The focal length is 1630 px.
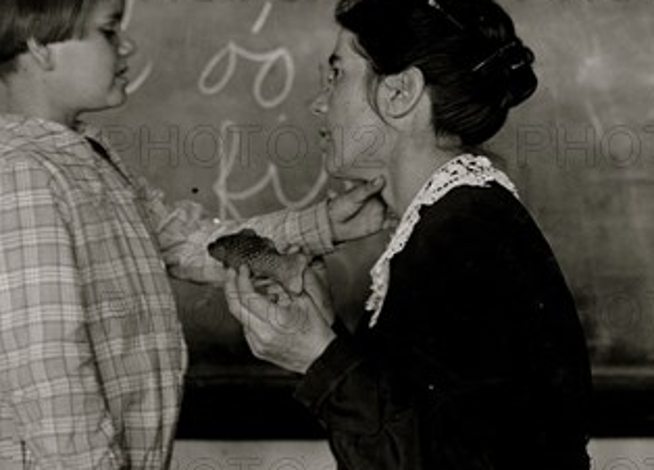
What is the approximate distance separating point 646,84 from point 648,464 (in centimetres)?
92

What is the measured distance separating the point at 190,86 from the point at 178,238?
2.85ft

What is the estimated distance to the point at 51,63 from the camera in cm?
279

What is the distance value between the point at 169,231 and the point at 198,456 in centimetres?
92

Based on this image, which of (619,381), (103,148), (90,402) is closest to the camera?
(90,402)

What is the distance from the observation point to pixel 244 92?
3.94 m

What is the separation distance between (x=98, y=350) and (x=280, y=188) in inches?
55.3

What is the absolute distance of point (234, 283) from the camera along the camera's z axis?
242 cm

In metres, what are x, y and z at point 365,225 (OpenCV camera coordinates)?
(0.07, -0.02, 3.11)

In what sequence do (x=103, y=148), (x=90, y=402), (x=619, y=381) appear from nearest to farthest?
(x=90, y=402) < (x=103, y=148) < (x=619, y=381)

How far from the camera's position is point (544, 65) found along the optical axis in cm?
397

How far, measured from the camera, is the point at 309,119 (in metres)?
3.95

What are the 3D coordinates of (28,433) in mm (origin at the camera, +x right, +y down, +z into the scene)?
(-449, 299, 2439)

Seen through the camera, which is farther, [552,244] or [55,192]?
[552,244]

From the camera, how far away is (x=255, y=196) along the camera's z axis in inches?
155

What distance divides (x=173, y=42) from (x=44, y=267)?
1.55m

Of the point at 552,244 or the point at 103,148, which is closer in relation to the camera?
the point at 103,148

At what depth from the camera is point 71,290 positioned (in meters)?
2.47

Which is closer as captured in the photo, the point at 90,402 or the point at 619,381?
the point at 90,402

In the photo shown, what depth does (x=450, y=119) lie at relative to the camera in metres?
2.62

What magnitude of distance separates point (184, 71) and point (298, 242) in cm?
91

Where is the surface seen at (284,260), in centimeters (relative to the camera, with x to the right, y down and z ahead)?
(-7, 4, 258)

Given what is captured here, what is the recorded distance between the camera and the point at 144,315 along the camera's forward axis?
268 cm
